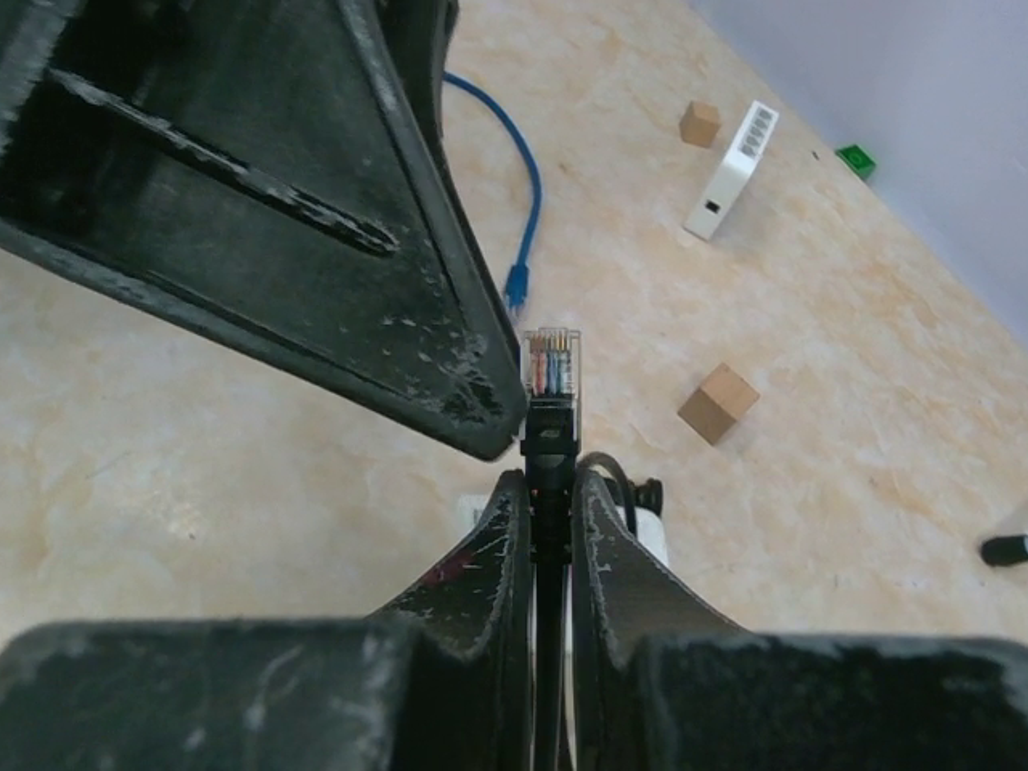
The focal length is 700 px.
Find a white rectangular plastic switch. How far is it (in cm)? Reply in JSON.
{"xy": [725, 185], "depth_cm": 48.5}
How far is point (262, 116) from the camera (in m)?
0.104
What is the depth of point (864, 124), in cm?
67.7
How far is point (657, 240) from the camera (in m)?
0.505
